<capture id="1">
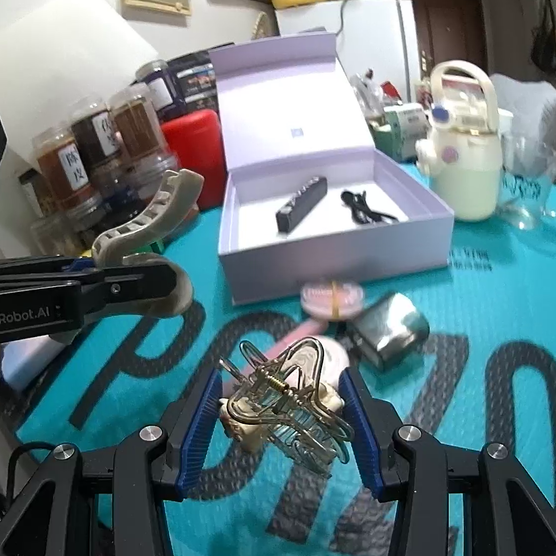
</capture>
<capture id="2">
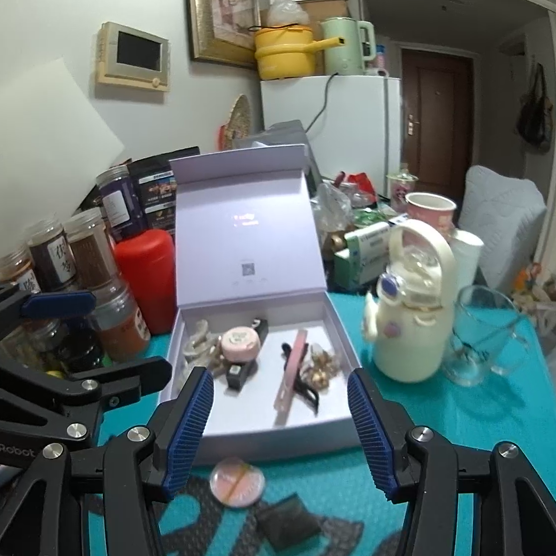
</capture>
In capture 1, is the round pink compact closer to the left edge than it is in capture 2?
No.
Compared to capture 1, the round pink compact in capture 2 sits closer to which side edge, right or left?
Left.
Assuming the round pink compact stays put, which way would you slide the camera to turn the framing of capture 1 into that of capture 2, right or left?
Right.
